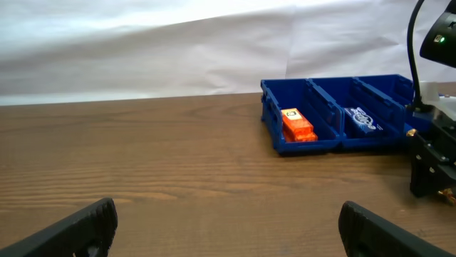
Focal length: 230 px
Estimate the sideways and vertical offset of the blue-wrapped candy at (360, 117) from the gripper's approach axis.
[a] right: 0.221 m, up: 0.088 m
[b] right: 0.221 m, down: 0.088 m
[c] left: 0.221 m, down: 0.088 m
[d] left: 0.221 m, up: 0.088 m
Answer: [b] right: 0.221 m, down: 0.088 m
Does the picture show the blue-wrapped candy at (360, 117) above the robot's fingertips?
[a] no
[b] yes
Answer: [b] yes
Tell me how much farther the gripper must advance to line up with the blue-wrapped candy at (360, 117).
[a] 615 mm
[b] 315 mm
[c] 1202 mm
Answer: [b] 315 mm
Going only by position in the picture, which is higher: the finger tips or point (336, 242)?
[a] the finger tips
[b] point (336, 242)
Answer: [a] the finger tips
